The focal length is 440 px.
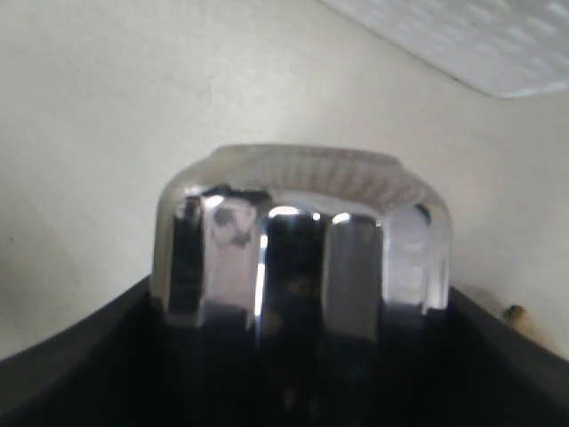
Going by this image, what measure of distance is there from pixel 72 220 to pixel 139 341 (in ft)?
0.246

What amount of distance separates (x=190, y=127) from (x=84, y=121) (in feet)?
0.119

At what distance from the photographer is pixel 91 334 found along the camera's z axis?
0.082 meters

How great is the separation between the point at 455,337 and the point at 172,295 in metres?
0.060

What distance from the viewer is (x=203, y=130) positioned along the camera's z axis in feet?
0.483

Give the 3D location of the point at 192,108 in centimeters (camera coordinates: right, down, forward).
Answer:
(-3.1, -2.9, 14.7)

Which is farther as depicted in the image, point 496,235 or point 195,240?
point 496,235

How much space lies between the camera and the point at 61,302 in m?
0.153

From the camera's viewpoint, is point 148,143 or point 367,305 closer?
point 367,305

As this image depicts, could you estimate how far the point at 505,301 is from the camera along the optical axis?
0.466 ft

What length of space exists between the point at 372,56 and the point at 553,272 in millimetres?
90

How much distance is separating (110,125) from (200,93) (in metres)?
0.033

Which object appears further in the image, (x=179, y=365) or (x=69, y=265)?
(x=69, y=265)

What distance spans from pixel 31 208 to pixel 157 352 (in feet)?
0.304

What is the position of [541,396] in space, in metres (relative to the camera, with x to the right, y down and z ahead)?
(0.038, 0.029, 0.064)

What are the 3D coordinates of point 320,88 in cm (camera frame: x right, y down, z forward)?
(1.2, -3.5, 14.4)

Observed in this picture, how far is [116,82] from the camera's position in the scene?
149mm

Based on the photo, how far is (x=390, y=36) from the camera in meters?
0.136

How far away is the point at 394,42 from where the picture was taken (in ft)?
0.456

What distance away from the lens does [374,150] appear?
0.470 feet

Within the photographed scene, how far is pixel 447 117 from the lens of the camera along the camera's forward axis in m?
0.141
